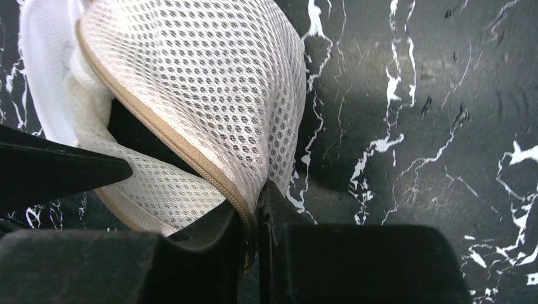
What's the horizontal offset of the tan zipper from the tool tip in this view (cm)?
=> left 1.7 centimeters
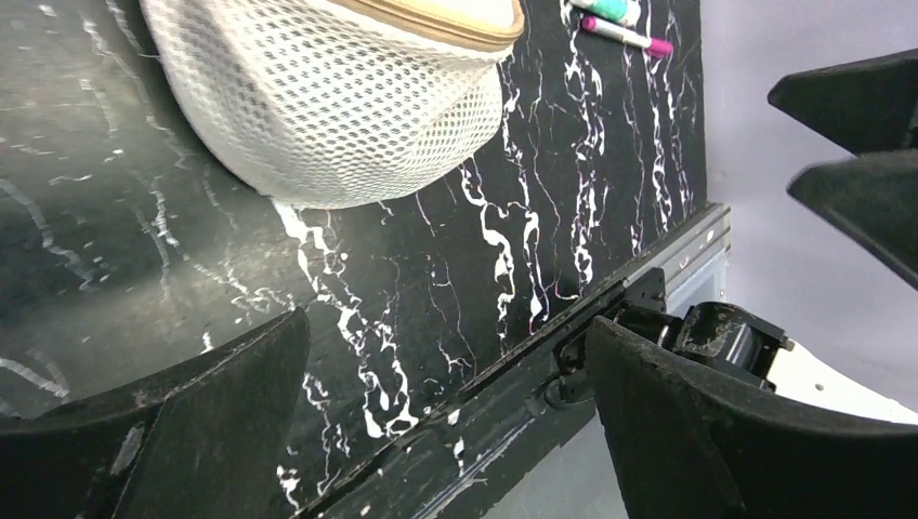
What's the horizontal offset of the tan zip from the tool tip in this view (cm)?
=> left 0.3 centimeters
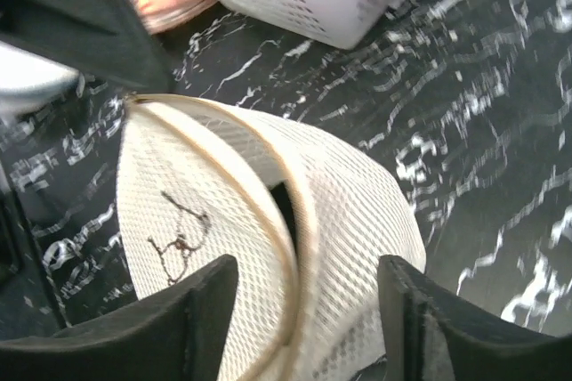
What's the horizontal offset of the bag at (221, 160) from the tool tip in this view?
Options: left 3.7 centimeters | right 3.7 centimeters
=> left 3.7 centimeters
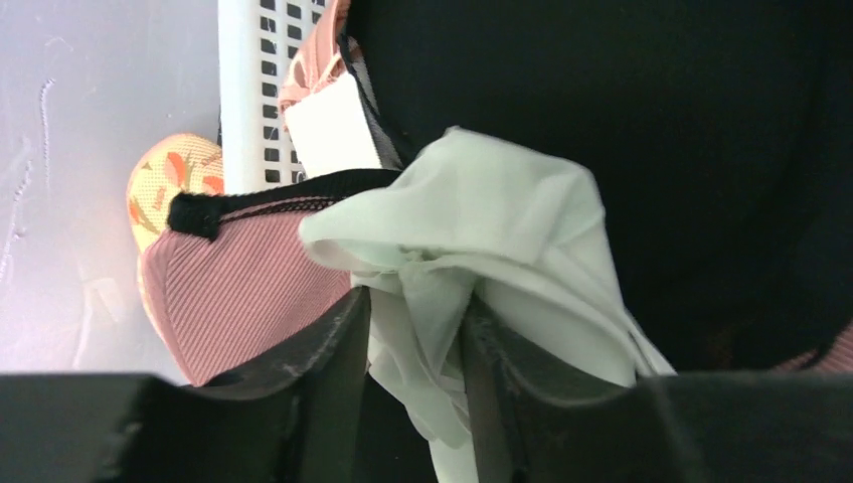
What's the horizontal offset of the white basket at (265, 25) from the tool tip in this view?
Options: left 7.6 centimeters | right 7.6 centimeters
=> left 7.6 centimeters
